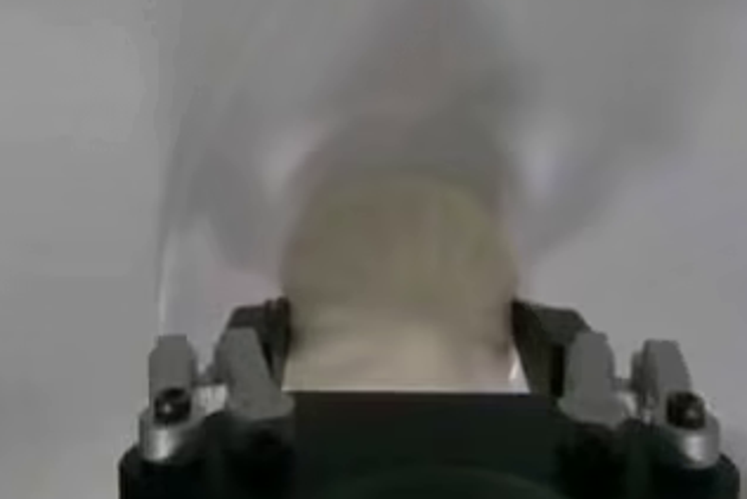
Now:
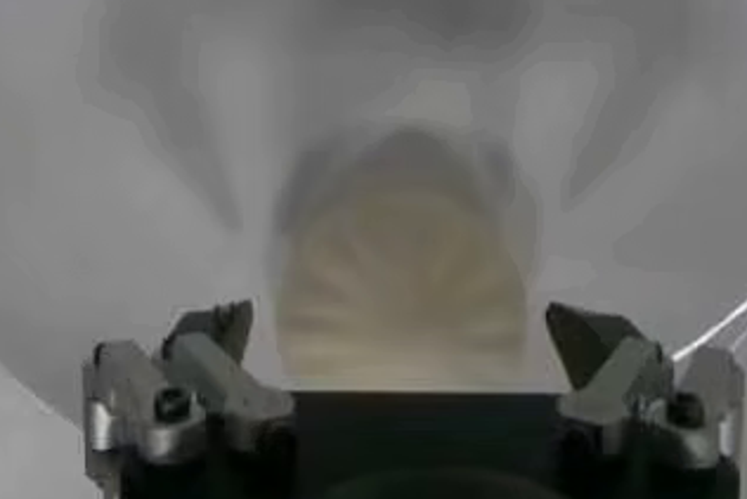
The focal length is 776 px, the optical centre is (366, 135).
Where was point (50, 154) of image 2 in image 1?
hidden
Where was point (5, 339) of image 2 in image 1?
out of view
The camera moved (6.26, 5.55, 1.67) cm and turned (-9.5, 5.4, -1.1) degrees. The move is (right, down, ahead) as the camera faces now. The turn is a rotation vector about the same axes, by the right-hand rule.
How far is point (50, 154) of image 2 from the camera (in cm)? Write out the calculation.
In image 1: hidden, so can't triangulate
Estimated depth ≈ 23.7 cm
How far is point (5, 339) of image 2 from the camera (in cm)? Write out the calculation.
In image 1: out of view, so can't triangulate
Estimated depth ≈ 24.4 cm
